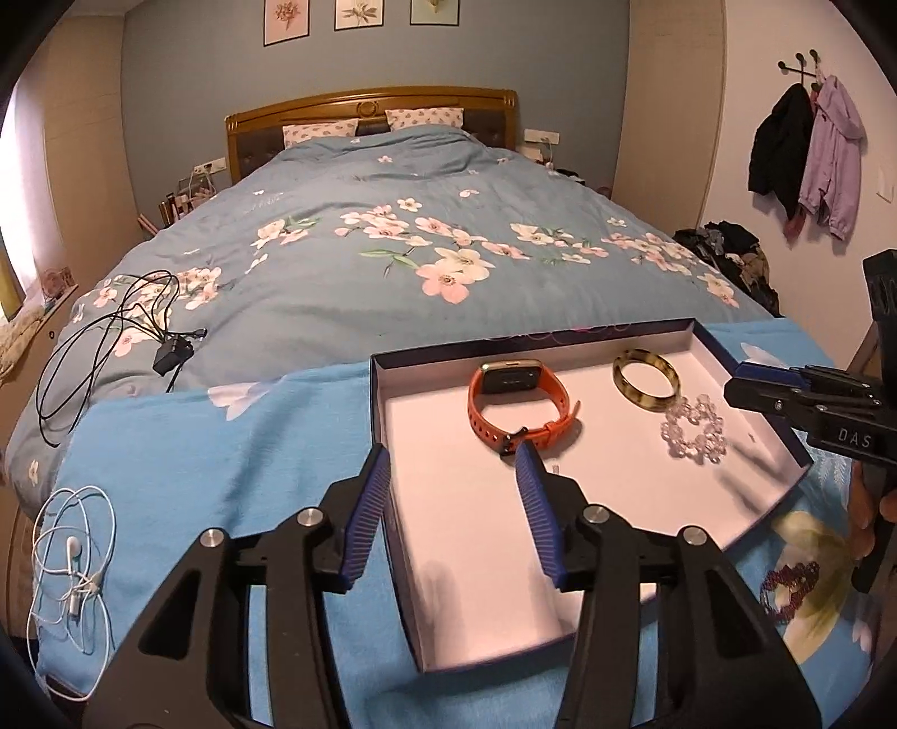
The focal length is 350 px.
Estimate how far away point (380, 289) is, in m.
0.431
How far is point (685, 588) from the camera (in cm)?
4.8
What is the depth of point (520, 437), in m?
0.190
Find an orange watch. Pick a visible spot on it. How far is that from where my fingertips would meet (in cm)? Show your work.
Where the fingertips would meet: at (451, 452), depth ≈ 13.1 cm
Orange watch: at (496, 378), depth ≈ 22.6 cm
Ahead = object depth - fingertip depth = 22.6 - 13.1 = 9.5 cm
Right of the fingertips ≈ 3.0 cm
Down from the fingertips ≈ -2.4 cm
Total distance = √(ahead² + right² + down²) = √(9.5² + 3.0² + (-2.4)²) = 10.2 cm
